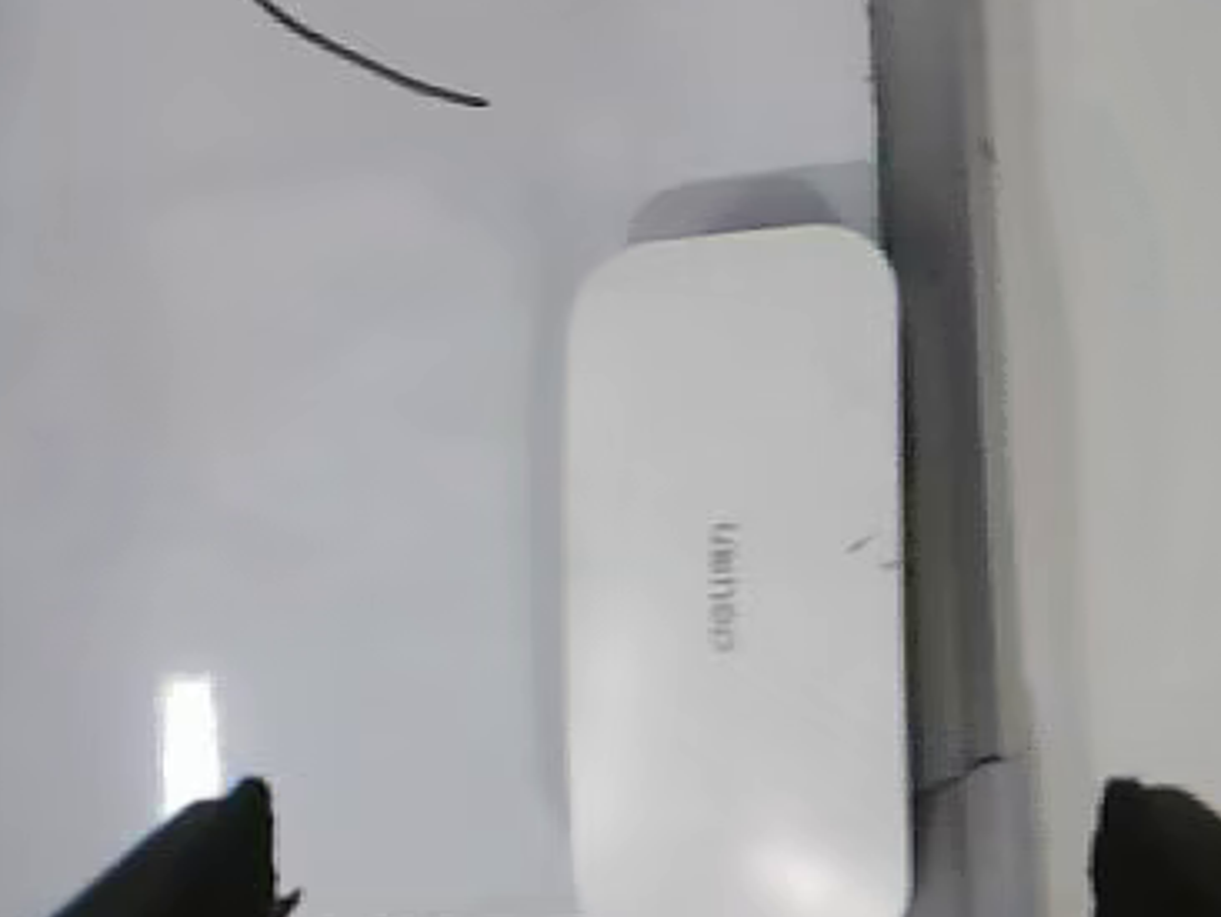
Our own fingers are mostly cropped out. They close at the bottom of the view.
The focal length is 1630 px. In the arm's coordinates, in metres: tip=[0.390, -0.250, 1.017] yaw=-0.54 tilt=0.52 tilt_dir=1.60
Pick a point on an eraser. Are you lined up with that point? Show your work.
Eraser: pixel (732, 601)
Going straight down, the gripper lands at: (959, 690)
Gap right in the picture ~ -0.037 m
Gap up in the picture ~ 0.017 m
Picture right, in the arm's axes = (cos(yaw), sin(yaw)) = (cos(-0.54), sin(-0.54)) = (0.858, -0.514)
Picture up, in the arm's axes = (-sin(yaw), cos(yaw)) = (0.514, 0.858)
Move = gap right * picture right + gap up * picture up = -0.037 * (0.858, -0.514) + 0.017 * (0.514, 0.858) = (-0.023, 0.034) m
Target = tip + move = (0.390, -0.250) + (-0.023, 0.034) = (0.367, -0.216) m
Distance to move = sqrt((-0.023)**2 + 0.034**2) = 0.041 m
Lined up (within 0.02 m)? 0.041 >= 0.02, so no
